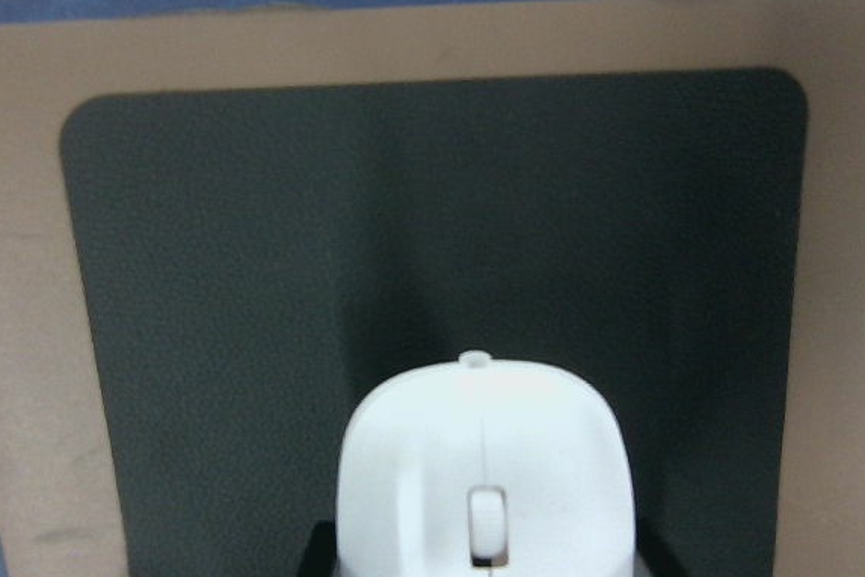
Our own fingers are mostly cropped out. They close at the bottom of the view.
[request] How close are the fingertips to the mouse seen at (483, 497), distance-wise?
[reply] 3.8 cm
